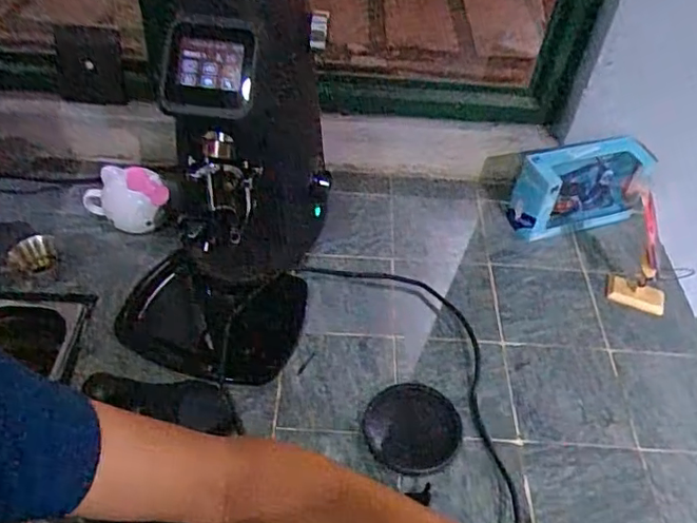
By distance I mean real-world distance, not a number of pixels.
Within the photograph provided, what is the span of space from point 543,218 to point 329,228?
0.351 meters

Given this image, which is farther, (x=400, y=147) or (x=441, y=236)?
(x=400, y=147)

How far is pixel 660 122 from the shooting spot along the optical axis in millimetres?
1153

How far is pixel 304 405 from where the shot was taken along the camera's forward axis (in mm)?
800

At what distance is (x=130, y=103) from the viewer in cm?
107.2

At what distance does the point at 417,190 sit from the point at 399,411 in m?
0.445

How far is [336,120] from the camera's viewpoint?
3.641ft

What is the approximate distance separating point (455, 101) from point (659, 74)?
13.52 inches

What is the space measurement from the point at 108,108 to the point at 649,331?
949mm

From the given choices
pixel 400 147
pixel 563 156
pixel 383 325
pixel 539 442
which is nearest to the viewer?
pixel 539 442

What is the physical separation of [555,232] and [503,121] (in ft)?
0.740

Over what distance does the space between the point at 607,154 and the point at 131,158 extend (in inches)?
31.60

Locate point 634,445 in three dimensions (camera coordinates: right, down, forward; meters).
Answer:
(0.361, 0.233, 0.789)

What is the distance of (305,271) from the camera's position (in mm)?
937

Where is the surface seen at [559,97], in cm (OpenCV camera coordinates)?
(36.9, -28.7, 109.3)

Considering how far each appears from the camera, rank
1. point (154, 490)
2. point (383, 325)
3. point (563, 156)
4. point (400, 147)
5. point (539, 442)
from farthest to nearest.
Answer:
point (400, 147) > point (563, 156) > point (383, 325) > point (539, 442) > point (154, 490)

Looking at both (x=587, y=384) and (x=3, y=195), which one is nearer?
(x=587, y=384)

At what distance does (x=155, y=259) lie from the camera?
96.3cm

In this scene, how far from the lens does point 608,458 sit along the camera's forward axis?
770 millimetres

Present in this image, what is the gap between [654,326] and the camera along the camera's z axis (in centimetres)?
92.6

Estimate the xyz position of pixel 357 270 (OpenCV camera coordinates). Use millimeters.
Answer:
(15, 14, 960)

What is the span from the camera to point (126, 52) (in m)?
1.033

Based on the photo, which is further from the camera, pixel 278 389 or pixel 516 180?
pixel 516 180
